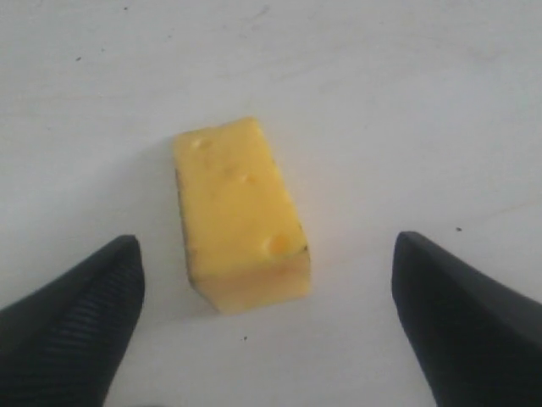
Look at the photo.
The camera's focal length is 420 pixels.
Looking at this photo, what's the depth of the table at column 398, row 94? Measure in inches.
=> 6.6
Find which of the yellow sponge at column 241, row 216 and the surface at column 396, row 153 lies farther from the camera.
=> surface at column 396, row 153
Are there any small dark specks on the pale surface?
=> Yes, there are a few small dark specks on it.
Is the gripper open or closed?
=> The gripper is open.
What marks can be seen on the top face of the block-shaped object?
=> A few small round dents
how far is the yellow sponge at column 241, row 216 from the table at column 398, row 94 in real life
Measure in inches.
=> 3.5
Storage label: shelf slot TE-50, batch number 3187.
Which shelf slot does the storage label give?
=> The label gives shelf slot TE-50.
What's the camera depth reading for the surface at column 390, row 182? Measure in inches.
=> 6.3
